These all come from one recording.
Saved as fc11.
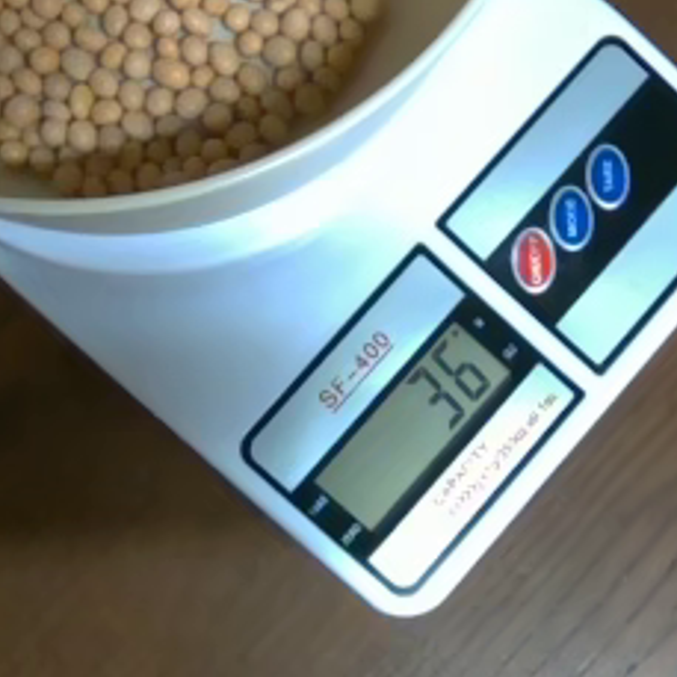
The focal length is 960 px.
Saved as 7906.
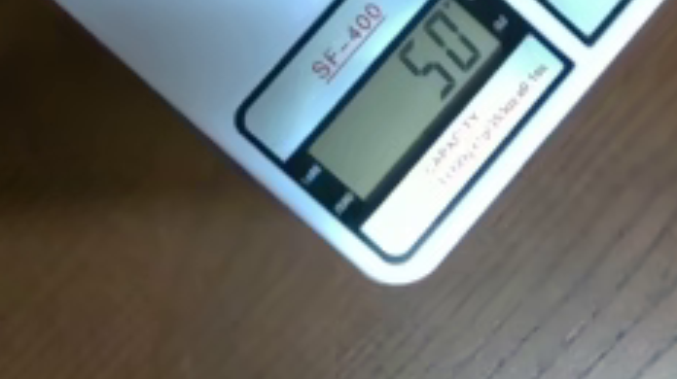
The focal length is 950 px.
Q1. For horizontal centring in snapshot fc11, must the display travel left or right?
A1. left

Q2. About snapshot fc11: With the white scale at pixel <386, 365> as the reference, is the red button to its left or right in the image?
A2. right

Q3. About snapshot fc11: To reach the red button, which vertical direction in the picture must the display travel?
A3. up

